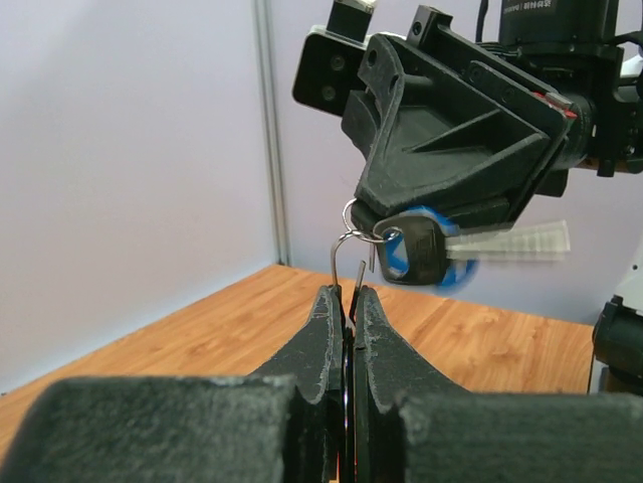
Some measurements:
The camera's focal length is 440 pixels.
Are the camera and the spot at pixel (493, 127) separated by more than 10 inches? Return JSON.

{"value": false}

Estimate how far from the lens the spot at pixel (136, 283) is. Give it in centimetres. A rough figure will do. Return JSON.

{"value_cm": 81}

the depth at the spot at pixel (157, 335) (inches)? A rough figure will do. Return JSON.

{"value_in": 31}

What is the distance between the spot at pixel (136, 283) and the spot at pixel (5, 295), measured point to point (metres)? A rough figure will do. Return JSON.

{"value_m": 0.20}

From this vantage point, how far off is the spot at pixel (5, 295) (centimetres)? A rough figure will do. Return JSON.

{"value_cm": 65}

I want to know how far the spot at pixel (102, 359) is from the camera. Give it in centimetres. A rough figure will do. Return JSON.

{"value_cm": 71}

